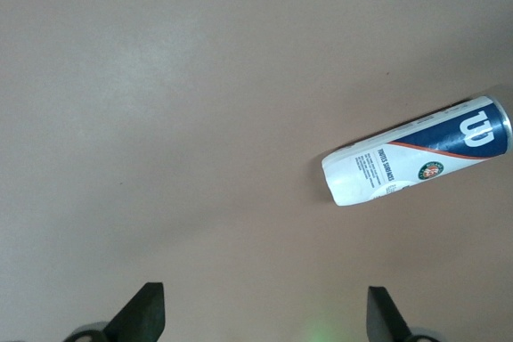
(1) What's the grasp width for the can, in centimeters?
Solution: around 7.1cm
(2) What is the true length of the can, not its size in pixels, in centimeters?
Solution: around 20.9cm
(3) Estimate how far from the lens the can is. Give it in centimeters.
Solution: around 38.1cm
